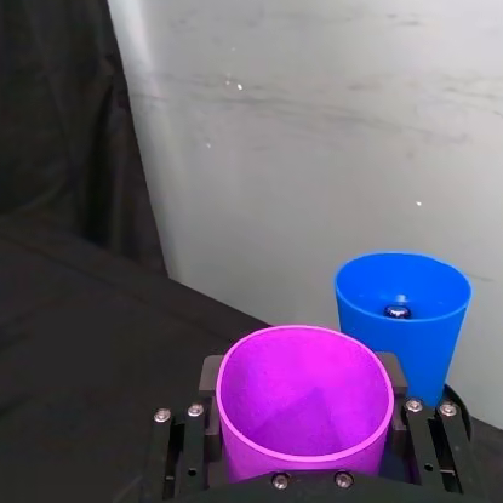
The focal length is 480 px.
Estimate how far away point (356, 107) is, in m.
0.673
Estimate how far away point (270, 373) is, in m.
0.164
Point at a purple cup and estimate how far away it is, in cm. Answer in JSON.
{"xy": [304, 394], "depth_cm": 16.7}
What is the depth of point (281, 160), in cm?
79.3
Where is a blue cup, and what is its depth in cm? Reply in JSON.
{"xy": [379, 284], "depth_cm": 25.7}
